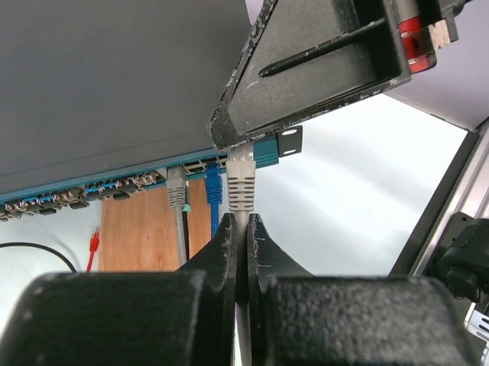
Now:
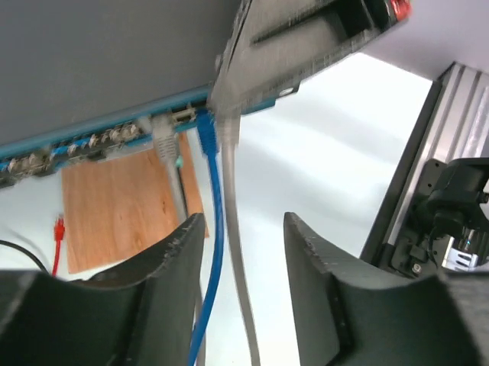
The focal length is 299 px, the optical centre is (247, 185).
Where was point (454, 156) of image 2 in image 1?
[485, 211]
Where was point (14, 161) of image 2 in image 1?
[57, 195]
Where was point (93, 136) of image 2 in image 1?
[118, 182]
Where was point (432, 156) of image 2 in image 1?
[461, 209]
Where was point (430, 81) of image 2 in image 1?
[465, 131]
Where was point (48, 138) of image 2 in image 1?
[83, 181]
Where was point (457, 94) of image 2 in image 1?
out of view
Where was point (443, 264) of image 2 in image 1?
[464, 326]
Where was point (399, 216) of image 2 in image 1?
[419, 267]
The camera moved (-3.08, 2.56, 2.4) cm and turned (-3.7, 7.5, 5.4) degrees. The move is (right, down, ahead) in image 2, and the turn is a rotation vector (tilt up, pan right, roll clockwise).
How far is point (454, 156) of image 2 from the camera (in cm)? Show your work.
In image 1: (485, 211)
Lens distortion: small
Without the rotation = (485, 211) rotated by (3.7, -7.5, -5.4) degrees = (427, 171)
Disparity in x = 427 − 454 = -27 px
Pixels from centre = 427 − 247 = 180 px
Depth = (focal length × move right − pixels from centre × move ahead) ÷ disparity = (299 × (-3.08) − 180 × 2.4) ÷ (-27) = (-920.92 − 432) ÷ (-27) = -1352.92 ÷ (-27) = 50.1 cm
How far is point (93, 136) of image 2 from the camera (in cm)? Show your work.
In image 1: (118, 182)
Lens distortion: small
Without the rotation = (118, 182) rotated by (3.7, -7.5, -5.4) degrees = (68, 177)
Disparity in y = 177 − 136 = 41 px
Pixels from centre = 177 − 185 = -8 px
Depth = (focal length × move down − pixels from centre × move ahead) ÷ disparity = (299 × 2.56 − (-8) × 2.4) ÷ 41 = (765.44 − (-19.2)) ÷ 41 = 784.64 ÷ 41 = 19.1 cm
